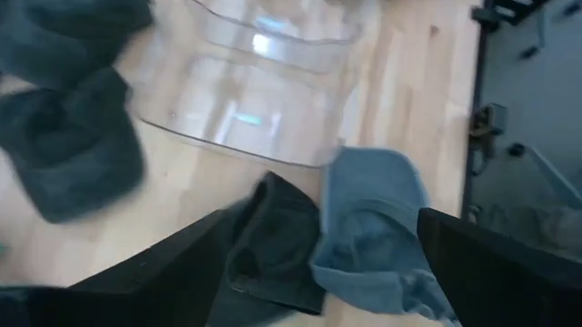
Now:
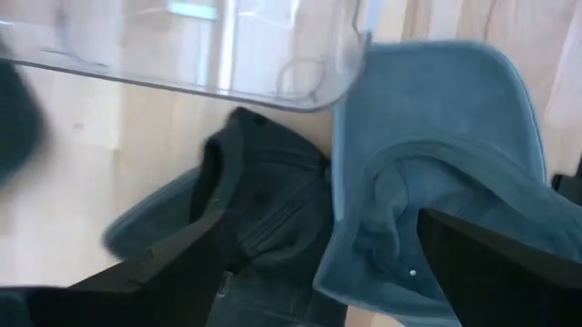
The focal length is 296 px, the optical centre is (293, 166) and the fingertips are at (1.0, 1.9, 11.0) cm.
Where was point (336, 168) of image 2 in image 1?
[324, 207]
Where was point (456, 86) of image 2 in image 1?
[385, 170]
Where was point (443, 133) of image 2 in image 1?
[383, 197]
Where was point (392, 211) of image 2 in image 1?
[353, 238]
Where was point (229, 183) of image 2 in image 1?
[258, 215]
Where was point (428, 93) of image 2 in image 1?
[372, 172]
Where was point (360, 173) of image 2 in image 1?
[337, 213]
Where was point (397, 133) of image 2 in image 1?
[358, 194]
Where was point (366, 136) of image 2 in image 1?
[340, 192]
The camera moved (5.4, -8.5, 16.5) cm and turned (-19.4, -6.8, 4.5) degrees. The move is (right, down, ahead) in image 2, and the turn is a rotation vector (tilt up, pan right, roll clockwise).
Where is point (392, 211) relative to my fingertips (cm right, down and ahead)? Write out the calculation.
Match in image 1: (353, 238)
Lens distortion: small
Corrected for the turn = (353, 238) rotated by (19.4, 6.8, -4.5) degrees = (391, 131)
Disparity in y = 131 - 211 = -80 px
Pixels from centre = 131 - 166 = -35 px
Depth = (focal length · move down - pixels from centre · move ahead) / disparity = (296 · (-8.5) - (-35) · 16.5) / (-80) = (-2516 - (-577.5)) / (-80) = -1938.5 / (-80) = 24.2 cm
Right of the camera = (x - centre x) · depth / focal length = (392 - 293) · 24.2 / 296 = 8.1 cm
Down from the camera = (y - centre y) · depth / focal length = (211 - 166) · 24.2 / 296 = 3.7 cm
Offset = (right, down, depth) - fingertips = (8.1, 3.7, 24.2) - (1.0, 1.9, 11.0) = (7.1, 1.8, 13.2) cm
Is that point where the fingertips would close? no
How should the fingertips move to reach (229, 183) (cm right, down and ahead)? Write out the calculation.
Match in image 1: (258, 215)
Lens distortion: small
Corrected for the turn = (258, 215) rotated by (19.4, 6.8, -4.5) degrees = (294, 115)
Disparity in y = 115 - 183 = -68 px
Pixels from centre = 115 - 166 = -51 px
Depth = (focal length · move down - pixels from centre · move ahead) / disparity = (296 · (-8.5) - (-51) · 16.5) / (-68) = (-2516 - (-841.5)) / (-68) = -1674.5 / (-68) = 24.6 cm
Right of the camera = (x - centre x) · depth / focal length = (229 - 293) · 24.6 / 296 = -5.3 cm
Down from the camera = (y - centre y) · depth / focal length = (183 - 166) · 24.6 / 296 = 1.4 cm
Offset = (right, down, depth) - fingertips = (-5.3, 1.4, 24.6) - (1.0, 1.9, 11.0) = (-6.3, -0.5, 13.6) cm
Is that point where the fingertips would close? no
